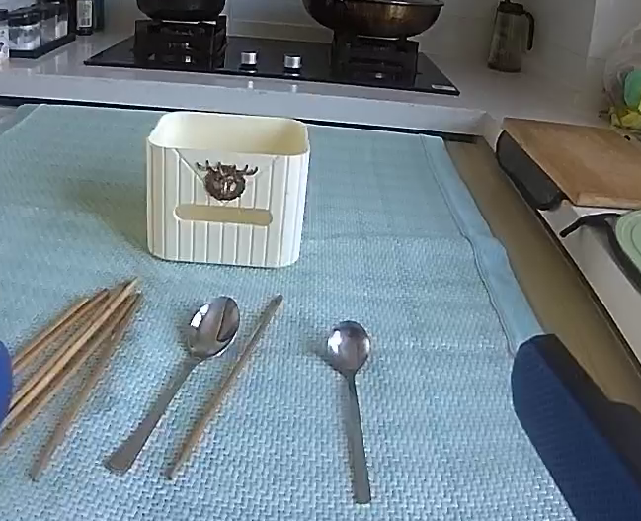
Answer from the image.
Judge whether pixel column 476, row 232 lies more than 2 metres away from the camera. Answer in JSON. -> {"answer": false}
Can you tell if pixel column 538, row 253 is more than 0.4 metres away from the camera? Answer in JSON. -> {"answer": true}
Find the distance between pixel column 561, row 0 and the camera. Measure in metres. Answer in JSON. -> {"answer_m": 1.175}
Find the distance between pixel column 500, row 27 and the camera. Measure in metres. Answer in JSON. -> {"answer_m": 1.392}
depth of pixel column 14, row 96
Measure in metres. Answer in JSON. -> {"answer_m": 1.020}
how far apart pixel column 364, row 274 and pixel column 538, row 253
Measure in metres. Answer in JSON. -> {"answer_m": 0.234}
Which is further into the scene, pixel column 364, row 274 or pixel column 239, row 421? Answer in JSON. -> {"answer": "pixel column 364, row 274"}
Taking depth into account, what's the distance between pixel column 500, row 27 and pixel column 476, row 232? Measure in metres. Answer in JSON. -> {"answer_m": 0.885}
